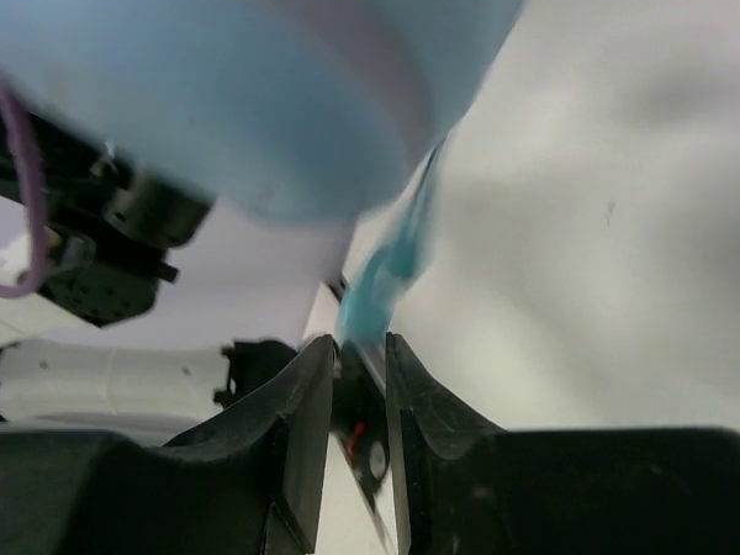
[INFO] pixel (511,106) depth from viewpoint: 0.394 metres
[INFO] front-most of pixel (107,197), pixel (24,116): Pixel (24,116)
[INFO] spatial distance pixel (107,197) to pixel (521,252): 0.259 metres
